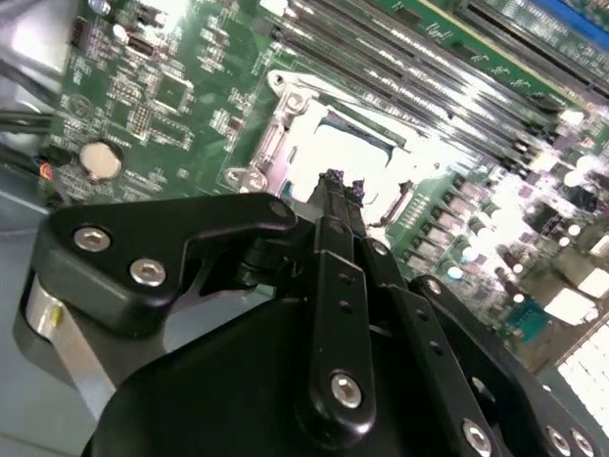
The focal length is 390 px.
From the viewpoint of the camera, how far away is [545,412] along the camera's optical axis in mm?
83

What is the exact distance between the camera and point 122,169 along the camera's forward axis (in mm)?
210

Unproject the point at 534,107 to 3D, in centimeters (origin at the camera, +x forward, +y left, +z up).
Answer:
(19.0, -11.4, 6.0)

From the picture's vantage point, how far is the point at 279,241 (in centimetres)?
10.8

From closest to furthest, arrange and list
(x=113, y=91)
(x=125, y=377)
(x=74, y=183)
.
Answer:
(x=125, y=377), (x=113, y=91), (x=74, y=183)

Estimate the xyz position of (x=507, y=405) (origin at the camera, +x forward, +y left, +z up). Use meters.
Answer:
(0.088, -0.046, -0.040)

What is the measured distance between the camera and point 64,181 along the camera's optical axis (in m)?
0.215

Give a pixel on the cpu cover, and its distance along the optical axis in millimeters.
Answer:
[288, 125], 194 millimeters

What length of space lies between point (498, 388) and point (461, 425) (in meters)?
0.034

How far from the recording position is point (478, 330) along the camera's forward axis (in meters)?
0.107

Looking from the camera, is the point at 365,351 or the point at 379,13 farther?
the point at 379,13

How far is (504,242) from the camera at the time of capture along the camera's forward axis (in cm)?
22.7

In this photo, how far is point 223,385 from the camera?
0.062 meters

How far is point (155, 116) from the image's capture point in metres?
0.199

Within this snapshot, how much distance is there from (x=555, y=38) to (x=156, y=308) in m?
0.209

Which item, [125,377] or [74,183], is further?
[74,183]

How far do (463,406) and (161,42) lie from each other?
0.192 metres

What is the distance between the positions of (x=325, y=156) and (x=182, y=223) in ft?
0.399
